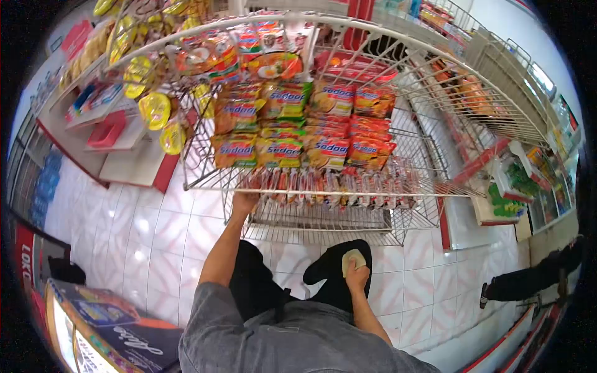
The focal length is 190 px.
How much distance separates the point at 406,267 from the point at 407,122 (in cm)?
108.7

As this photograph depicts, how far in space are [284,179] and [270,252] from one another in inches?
20.37

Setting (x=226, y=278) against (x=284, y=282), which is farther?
(x=284, y=282)

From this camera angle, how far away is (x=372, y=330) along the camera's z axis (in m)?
0.378

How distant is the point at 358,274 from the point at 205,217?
101.8cm

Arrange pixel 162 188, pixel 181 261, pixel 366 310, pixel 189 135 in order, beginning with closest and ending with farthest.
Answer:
1. pixel 189 135
2. pixel 366 310
3. pixel 181 261
4. pixel 162 188

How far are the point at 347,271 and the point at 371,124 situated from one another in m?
0.483

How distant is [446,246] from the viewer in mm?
1095

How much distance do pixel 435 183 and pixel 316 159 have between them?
623 millimetres

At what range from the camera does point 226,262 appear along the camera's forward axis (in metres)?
0.421

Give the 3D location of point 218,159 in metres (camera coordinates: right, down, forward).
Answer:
(-0.231, -0.090, 0.511)

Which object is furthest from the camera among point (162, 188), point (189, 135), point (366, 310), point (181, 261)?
point (162, 188)

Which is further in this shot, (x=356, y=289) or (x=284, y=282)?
(x=284, y=282)

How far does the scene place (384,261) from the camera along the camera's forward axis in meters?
1.044

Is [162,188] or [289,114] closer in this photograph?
[289,114]

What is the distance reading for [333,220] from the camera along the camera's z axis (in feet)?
3.846

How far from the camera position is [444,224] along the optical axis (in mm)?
1120

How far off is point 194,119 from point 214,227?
0.902m

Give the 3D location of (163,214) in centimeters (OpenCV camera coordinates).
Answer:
(-93.6, 16.1, 107.4)

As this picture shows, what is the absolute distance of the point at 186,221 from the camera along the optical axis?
3.627 ft

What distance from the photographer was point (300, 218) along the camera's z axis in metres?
1.173

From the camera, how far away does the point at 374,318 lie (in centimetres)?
42.4

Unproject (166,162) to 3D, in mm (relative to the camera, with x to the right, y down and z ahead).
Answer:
(-934, -203, 1097)
